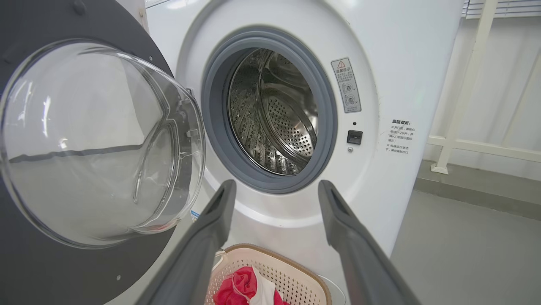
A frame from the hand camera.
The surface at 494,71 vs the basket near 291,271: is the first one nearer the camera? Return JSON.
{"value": false}
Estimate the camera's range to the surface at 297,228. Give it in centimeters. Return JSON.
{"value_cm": 44.8}
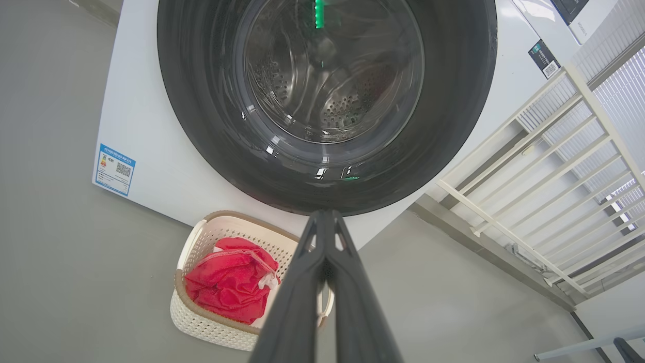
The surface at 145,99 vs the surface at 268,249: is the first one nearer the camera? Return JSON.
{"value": true}
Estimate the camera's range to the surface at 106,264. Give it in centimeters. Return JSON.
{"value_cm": 45.5}
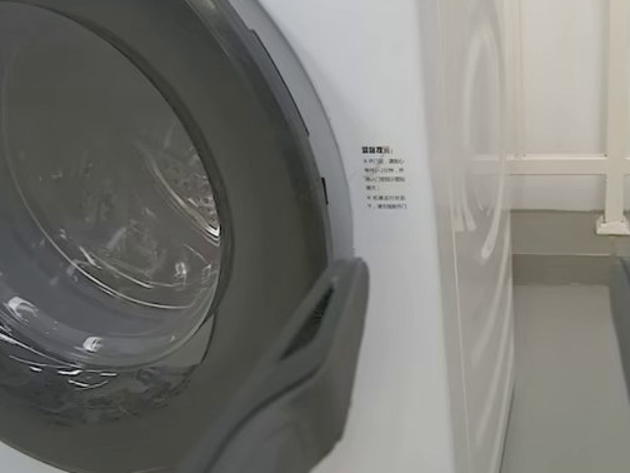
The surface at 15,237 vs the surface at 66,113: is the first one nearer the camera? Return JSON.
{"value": false}
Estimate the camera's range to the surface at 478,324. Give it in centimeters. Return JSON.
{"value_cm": 59.2}
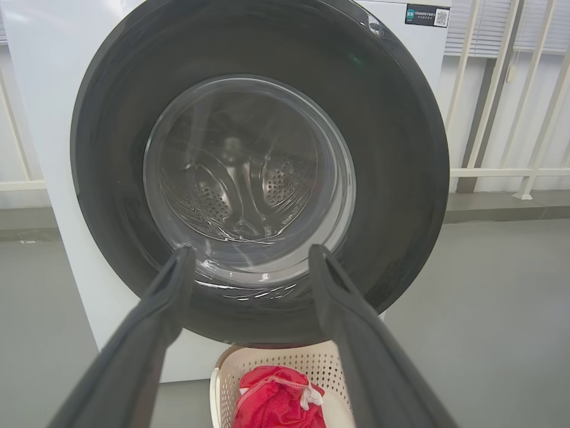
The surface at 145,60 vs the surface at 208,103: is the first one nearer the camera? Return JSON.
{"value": true}
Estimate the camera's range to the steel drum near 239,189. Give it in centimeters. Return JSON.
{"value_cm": 47.9}
